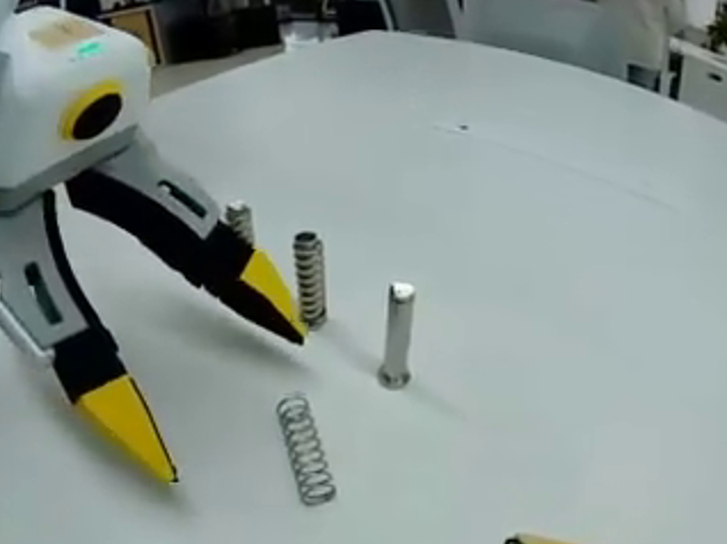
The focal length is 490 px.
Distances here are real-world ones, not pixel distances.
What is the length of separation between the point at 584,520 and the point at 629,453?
5.0 cm

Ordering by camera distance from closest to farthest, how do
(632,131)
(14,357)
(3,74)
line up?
(3,74)
(14,357)
(632,131)

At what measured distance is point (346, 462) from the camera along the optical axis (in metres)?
0.21

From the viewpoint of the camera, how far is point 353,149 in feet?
1.63

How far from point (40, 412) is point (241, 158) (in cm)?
33.5

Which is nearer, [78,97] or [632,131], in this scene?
[78,97]

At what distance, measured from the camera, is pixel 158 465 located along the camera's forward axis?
16.5 centimetres

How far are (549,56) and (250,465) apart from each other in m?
1.20

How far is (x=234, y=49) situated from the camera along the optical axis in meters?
4.66

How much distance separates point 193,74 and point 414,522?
450.0 centimetres

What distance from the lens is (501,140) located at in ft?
1.74

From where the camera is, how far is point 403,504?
194 millimetres

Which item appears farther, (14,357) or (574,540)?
(14,357)

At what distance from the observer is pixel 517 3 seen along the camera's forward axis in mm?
1078

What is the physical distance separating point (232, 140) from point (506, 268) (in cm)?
34.7

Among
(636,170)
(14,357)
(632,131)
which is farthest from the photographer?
(632,131)

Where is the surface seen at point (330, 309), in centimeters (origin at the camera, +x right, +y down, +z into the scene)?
(-2.0, 2.3, 29.4)

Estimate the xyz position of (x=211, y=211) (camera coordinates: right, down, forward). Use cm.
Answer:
(-7.0, -3.0, 22.0)

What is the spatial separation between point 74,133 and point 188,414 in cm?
15.0

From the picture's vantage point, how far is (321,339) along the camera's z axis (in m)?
0.27

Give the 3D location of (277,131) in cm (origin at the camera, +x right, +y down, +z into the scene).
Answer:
(-9.4, -16.6, 54.7)

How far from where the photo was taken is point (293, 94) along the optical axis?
0.67m

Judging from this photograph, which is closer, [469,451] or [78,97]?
[78,97]
